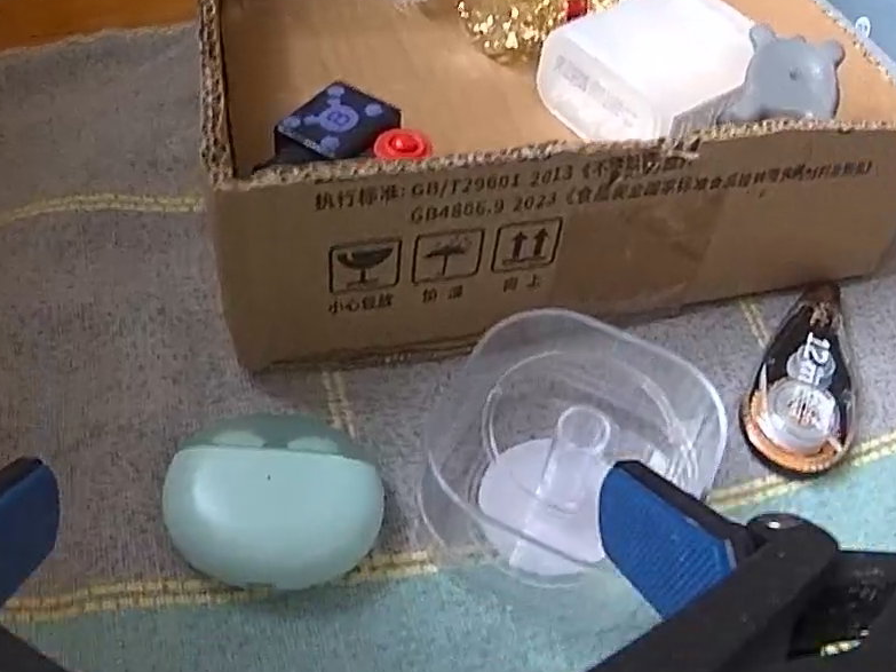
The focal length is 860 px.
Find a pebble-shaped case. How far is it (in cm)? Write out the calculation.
Pixel: (271, 500)
Edge pixels: (162, 491), (383, 510)
Size in pixels = √((383 - 162)² + (510 - 491)²) = 222 px
Real size ≈ 6.0 cm
Depth = focal length × real size / size in pixels = 860 × 6.0 / 222 = 23.2 cm
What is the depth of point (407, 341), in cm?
27.0
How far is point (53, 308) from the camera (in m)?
0.286
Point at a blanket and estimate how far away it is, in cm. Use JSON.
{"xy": [20, 231], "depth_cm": 31.3}
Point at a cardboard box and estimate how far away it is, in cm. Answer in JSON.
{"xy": [569, 254], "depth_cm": 25.3}
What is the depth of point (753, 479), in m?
0.240
